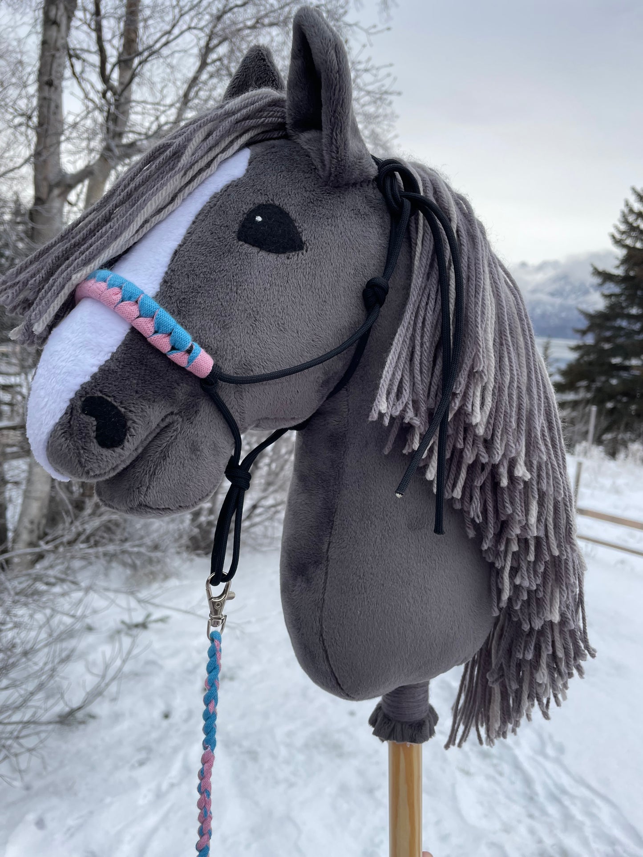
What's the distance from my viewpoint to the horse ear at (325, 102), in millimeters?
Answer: The camera is 412 millimeters from the horse ear at (325, 102).
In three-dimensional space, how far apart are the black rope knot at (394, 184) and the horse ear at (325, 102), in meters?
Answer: Roughly 0.078 meters in a straight line.
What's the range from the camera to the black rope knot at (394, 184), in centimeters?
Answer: Looks like 46.1 centimeters.
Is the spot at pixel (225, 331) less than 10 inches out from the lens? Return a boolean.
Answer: False
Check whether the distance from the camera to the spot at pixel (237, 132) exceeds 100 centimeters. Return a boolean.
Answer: False
